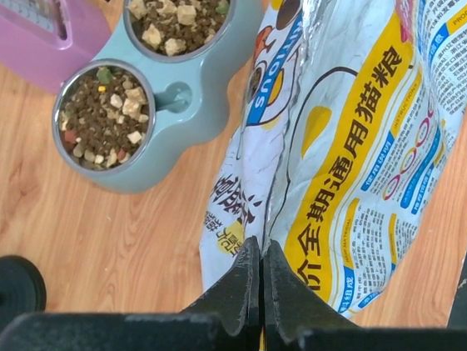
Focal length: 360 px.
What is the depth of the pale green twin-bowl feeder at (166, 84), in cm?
40.5
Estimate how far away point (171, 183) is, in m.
0.439
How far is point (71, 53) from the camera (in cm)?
41.1
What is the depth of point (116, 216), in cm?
45.4
